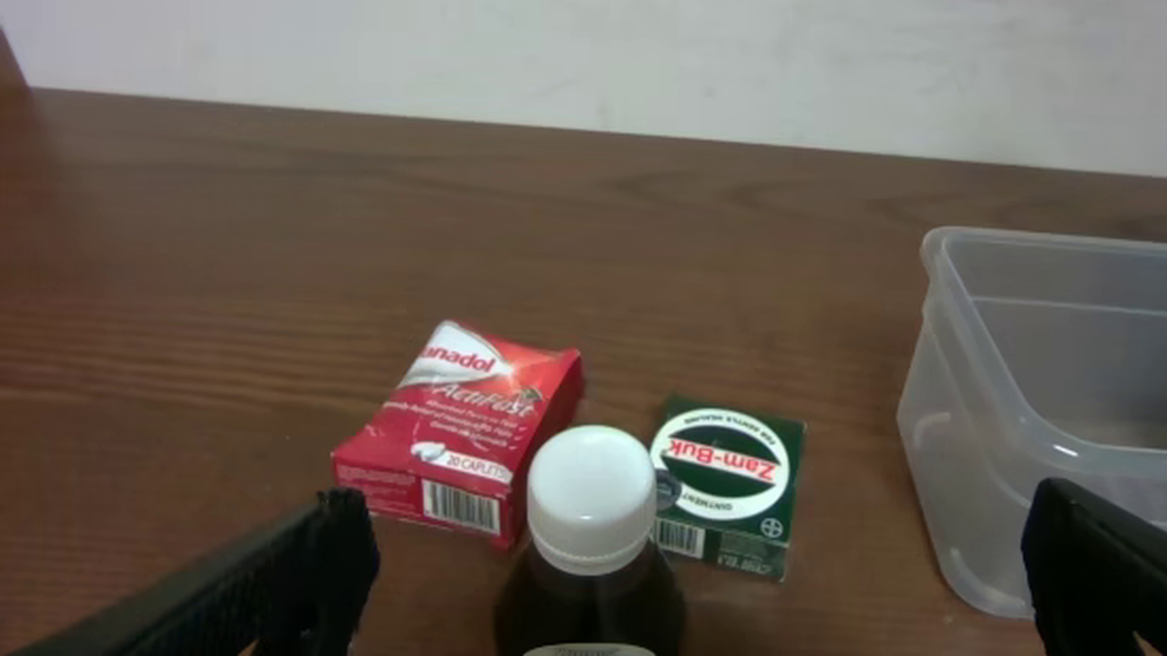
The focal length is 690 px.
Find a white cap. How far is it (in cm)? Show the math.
Pixel: (589, 479)
Edge pixels: (591, 426), (591, 574)
Span in the image = 574 - 426 = 148 px
Physical span ≈ 3.4 cm
Distance from the camera = focal length × physical span / span in the image = 690 × 3.4 / 148 = 15.9 cm
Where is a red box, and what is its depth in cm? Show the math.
Pixel: (435, 462)
Edge pixels: (413, 520), (496, 340)
Span in the image = √((496 - 413)² + (520 - 340)²) = 198 px
Physical span ≈ 8.0 cm
Distance from the camera = focal length × physical span / span in the image = 690 × 8.0 / 198 = 27.9 cm
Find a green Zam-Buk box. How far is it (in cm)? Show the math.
Pixel: (723, 451)
Edge pixels: (707, 562), (740, 411)
Span in the image = √((740 - 707)² + (562 - 411)²) = 155 px
Physical span ≈ 6.3 cm
Distance from the camera = focal length × physical span / span in the image = 690 × 6.3 / 155 = 28.0 cm
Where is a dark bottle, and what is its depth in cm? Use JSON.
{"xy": [589, 599], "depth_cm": 16.4}
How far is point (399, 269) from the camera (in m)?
0.413
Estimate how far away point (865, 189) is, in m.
0.556
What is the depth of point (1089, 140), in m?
0.604
